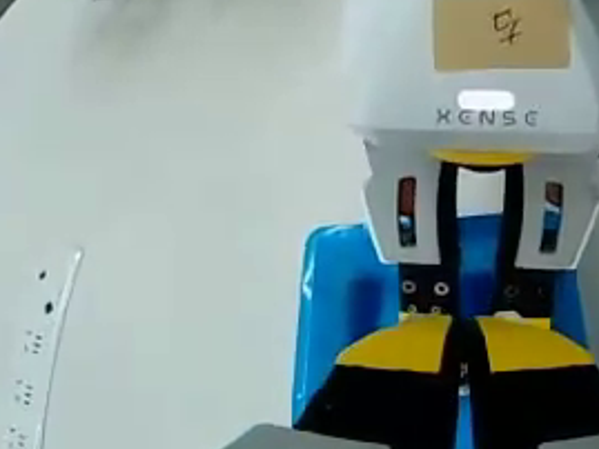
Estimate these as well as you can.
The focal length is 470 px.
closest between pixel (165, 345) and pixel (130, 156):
pixel (165, 345)
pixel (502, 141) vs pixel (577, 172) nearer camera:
pixel (502, 141)
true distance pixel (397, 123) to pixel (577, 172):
3.4 in
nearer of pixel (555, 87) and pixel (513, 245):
pixel (555, 87)
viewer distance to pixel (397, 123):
3.4 in
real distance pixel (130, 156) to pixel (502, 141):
14.4 in
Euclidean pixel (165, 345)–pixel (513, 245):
8.8 in
